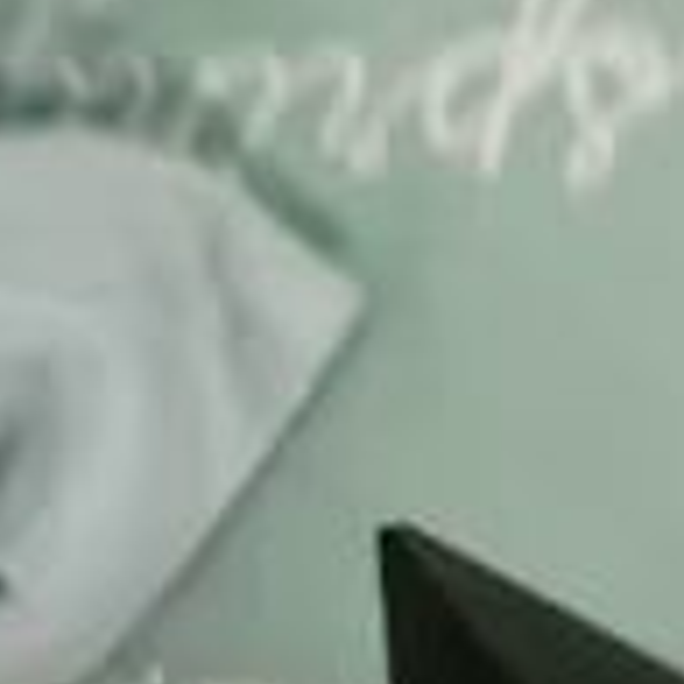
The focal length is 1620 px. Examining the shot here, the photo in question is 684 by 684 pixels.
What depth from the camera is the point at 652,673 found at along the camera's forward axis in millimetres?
159

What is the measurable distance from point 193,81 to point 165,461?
65 millimetres

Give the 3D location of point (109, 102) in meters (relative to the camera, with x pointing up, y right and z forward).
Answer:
(0.035, -0.034, 0.236)

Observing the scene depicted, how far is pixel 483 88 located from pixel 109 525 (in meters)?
0.101

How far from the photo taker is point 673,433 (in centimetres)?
23.6

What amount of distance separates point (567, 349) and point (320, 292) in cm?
3.5

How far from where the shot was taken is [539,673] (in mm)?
158

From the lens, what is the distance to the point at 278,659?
280 millimetres

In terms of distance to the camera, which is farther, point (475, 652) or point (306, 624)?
point (306, 624)

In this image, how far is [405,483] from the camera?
0.254m

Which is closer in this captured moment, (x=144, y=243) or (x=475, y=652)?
(x=475, y=652)

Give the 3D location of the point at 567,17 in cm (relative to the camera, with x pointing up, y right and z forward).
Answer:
(4.1, 2.8, 21.2)

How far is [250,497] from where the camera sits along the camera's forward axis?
26.5cm

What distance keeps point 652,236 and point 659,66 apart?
0.92 inches

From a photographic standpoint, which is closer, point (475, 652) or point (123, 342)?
point (475, 652)

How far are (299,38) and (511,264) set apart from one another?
43 millimetres

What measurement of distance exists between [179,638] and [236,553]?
2.4 centimetres

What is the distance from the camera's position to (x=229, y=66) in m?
0.227

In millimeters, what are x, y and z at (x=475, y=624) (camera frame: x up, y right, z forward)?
(-28, 13, 170)

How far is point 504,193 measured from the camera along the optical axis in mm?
226

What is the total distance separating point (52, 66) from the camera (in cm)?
23.5
